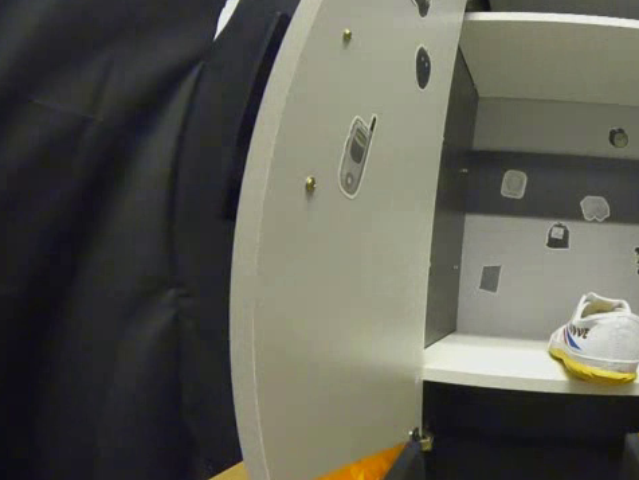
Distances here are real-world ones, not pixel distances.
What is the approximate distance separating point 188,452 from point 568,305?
3.143ft

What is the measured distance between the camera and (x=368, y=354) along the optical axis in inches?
11.40

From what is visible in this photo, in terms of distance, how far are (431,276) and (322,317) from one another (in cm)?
28.4

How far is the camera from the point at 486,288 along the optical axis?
63.7 cm

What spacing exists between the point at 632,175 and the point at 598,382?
42.2 cm

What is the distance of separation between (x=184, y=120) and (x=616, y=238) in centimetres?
97.4

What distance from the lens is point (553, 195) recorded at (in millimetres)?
590

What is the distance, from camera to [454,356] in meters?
0.449

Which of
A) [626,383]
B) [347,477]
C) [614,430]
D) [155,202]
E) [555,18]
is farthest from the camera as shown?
[155,202]

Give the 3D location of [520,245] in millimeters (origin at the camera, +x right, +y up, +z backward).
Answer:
(310, -9, -613)

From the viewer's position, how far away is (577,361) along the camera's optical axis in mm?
324

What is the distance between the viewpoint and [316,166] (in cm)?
22.2

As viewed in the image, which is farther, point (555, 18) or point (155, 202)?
point (155, 202)

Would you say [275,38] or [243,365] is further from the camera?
[275,38]

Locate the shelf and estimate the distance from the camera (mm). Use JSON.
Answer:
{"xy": [522, 371], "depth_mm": 376}

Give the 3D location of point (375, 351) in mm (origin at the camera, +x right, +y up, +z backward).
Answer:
(37, -91, -302)

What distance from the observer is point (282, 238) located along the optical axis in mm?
200

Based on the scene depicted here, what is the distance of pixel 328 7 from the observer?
20.2cm
